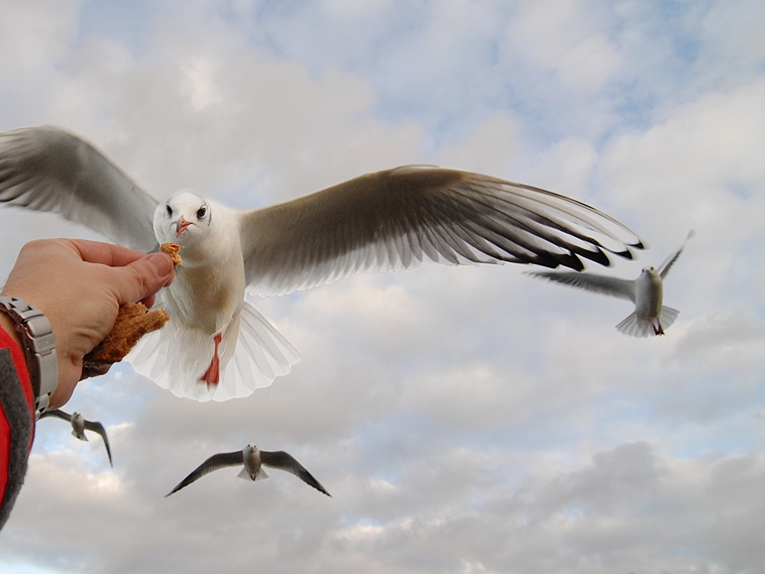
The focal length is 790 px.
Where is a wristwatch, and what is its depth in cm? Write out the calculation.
Position in the image: (32, 346)
Edges: (12, 297), (48, 407)
Span in pixels = √((48 - 12)² + (407 - 297)²) = 116 px
Real span ≈ 6.6 cm
Depth = focal length · real span / span in pixels = 790 · 6.6 / 116 = 44.9 cm
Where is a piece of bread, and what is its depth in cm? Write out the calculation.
Position in the image: (130, 325)
Edges: (96, 366), (179, 247)
Span in pixels = √((179 - 96)² + (366 - 247)²) = 145 px
Real span ≈ 9.8 cm
Depth = focal length · real span / span in pixels = 790 · 9.8 / 145 = 53.4 cm
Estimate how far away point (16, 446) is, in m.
0.417
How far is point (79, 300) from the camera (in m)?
0.494
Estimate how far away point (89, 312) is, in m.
0.496
